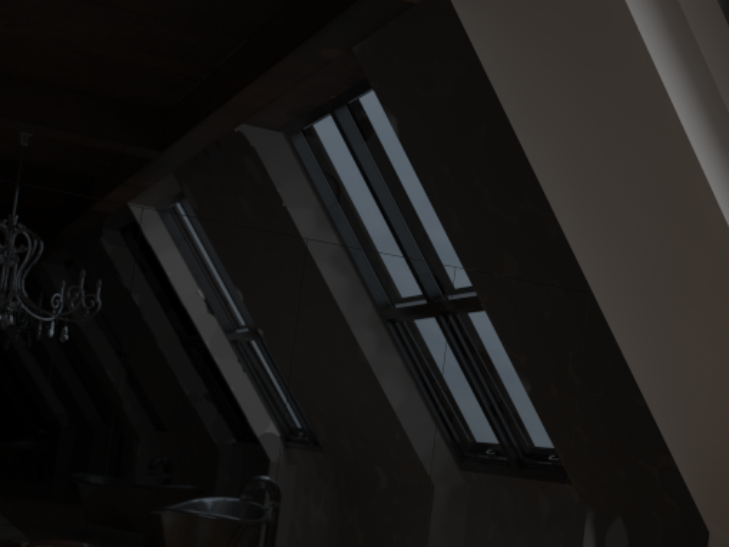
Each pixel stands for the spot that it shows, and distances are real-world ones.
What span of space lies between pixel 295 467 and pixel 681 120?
1.99 meters

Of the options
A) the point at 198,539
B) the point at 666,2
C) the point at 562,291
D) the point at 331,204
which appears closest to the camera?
the point at 666,2

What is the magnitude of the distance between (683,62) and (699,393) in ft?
4.80

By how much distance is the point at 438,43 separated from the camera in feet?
17.8

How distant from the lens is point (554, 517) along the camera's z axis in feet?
17.8

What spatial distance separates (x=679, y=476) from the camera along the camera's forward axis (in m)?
5.69

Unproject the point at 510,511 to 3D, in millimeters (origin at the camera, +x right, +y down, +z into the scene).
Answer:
(624, 1021, 5364)

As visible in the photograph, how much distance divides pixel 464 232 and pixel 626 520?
149cm

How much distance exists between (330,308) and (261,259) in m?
0.34

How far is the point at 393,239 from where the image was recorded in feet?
17.3

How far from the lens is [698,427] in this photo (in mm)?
5387

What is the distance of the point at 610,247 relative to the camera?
17.4 ft

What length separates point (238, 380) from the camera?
4986 millimetres

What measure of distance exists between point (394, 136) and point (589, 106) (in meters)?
0.83

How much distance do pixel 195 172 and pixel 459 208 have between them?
1.13 metres

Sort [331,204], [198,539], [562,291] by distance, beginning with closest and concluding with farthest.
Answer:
[198,539]
[331,204]
[562,291]

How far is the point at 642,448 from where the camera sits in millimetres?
5632

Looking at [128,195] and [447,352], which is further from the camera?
[447,352]

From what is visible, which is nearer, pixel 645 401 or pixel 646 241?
pixel 646 241

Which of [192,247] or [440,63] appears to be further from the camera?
[440,63]

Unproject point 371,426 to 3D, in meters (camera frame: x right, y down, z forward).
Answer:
(0.03, 0.62, 5.17)

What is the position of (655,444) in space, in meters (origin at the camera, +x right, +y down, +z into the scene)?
(1.32, 0.78, 5.66)

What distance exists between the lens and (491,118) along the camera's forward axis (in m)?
5.49
